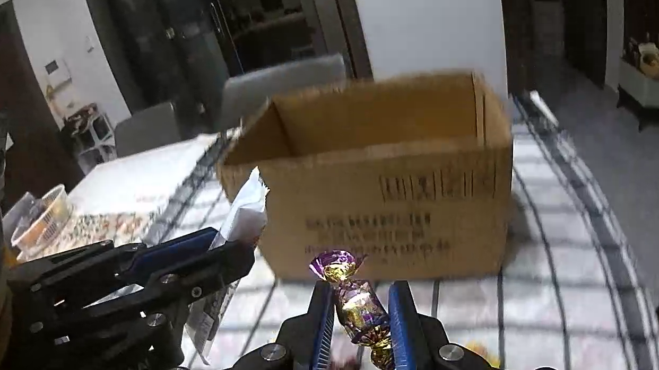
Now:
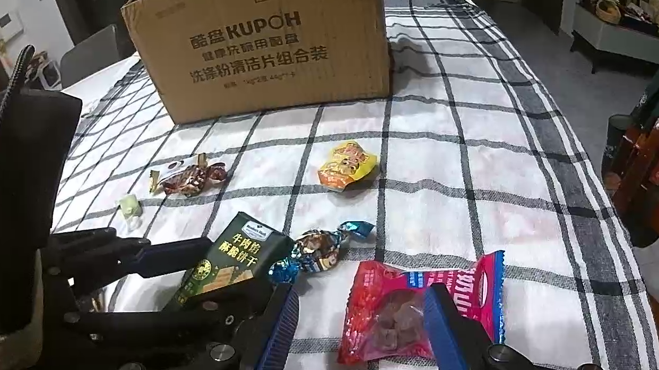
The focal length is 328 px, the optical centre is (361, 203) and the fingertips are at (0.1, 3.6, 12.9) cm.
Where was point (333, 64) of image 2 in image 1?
[455, 253]
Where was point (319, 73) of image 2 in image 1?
[440, 260]
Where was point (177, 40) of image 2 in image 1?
[289, 218]
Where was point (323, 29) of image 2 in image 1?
[451, 229]
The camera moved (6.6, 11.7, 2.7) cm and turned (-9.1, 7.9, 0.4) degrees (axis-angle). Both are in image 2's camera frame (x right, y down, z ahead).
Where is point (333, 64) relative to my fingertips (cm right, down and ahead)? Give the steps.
Same point in image 1: (455, 253)
Lens distortion: too large to triangulate
Depth by eye ≈ 25.8 cm
Right of the camera ≈ -2.3 cm
Down from the camera ≈ -11.6 cm
Offset = (right, down, depth) - fingertips = (-2.3, -11.6, 25.8) - (0.1, 3.6, 12.9) = (-2.4, -15.2, 12.9) cm
Would the fingertips close on that exact spot? no
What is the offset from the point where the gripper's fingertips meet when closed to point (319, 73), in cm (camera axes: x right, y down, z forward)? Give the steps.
Same point in image 1: (440, 260)
Lens distortion: too large to triangulate
Depth by eye ≈ 26.5 cm
Right of the camera ≈ -3.6 cm
Down from the camera ≈ -11.2 cm
Offset = (right, down, depth) - fingertips = (-3.6, -11.2, 26.5) - (0.1, 3.6, 12.9) = (-3.7, -14.8, 13.6) cm
Would the fingertips close on that exact spot? no
